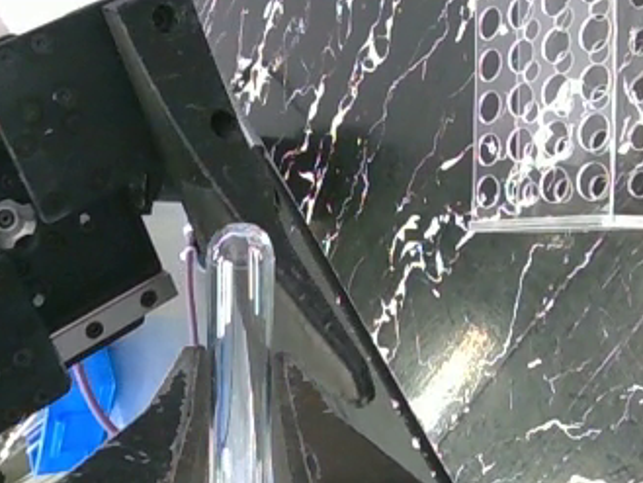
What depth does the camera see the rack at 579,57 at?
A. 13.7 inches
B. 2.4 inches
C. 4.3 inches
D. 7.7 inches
A
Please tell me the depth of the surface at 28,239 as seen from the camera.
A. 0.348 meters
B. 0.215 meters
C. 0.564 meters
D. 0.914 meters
B
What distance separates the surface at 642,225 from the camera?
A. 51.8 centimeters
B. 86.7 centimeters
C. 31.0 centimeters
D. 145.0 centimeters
C
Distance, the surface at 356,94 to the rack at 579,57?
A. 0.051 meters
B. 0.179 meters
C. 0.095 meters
B
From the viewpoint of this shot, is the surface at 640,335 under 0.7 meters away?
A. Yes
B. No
A
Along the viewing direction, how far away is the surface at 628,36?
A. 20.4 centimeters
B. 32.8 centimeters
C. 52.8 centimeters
B
